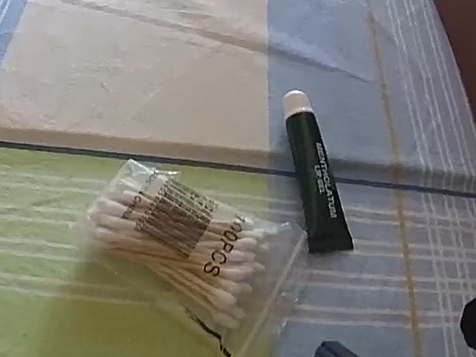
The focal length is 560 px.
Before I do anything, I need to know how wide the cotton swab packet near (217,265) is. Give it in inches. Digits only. 2.0
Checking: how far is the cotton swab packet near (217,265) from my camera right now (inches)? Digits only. 8.7
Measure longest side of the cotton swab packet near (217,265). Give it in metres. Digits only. 0.093
